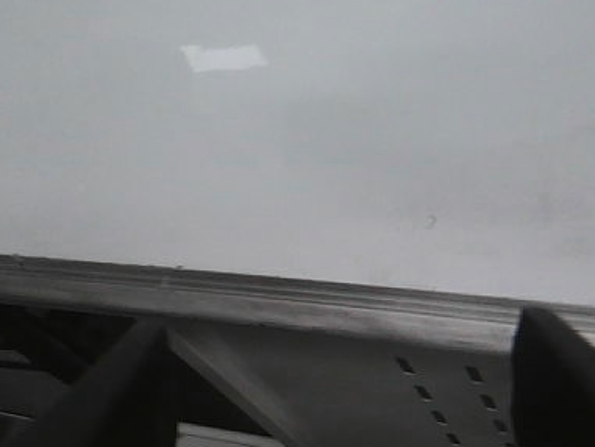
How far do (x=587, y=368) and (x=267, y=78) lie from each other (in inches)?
7.23

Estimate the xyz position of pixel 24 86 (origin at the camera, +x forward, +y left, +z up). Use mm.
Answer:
(309, 108, 55)

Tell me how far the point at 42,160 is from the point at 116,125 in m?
0.04

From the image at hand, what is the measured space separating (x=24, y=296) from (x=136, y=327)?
0.25 metres

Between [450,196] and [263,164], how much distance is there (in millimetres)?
69

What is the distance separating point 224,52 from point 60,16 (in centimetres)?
7.2

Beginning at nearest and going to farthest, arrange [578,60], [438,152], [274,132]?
[578,60], [438,152], [274,132]

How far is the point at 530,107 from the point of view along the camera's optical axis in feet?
0.73

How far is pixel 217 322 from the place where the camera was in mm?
297

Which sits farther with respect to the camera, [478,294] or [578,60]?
[478,294]

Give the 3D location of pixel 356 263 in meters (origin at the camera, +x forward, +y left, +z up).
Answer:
(0.266, -0.021, -0.014)

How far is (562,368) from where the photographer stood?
0.308 feet

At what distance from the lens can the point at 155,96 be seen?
282 mm

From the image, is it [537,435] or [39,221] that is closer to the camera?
[537,435]

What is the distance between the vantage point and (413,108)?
23.8cm

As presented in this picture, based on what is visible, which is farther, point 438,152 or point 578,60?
point 438,152

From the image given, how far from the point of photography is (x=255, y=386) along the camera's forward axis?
0.55 m

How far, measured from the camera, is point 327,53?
245 mm

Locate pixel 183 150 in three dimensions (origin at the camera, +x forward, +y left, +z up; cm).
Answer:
(28.4, 4.2, 2.7)

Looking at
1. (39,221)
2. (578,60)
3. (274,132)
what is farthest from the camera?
(39,221)

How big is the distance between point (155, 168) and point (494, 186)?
12.9 centimetres

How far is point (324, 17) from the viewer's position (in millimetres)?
242

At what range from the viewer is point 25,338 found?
0.59 meters
